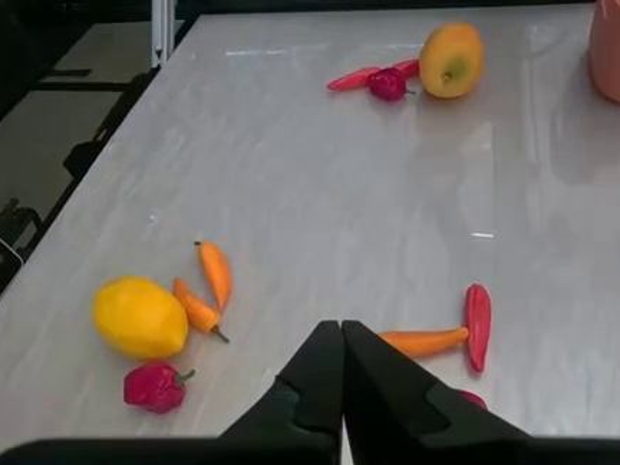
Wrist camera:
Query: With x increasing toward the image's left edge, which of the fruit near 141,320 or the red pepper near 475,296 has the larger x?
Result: the fruit
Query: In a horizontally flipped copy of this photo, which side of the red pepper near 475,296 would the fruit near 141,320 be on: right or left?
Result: right
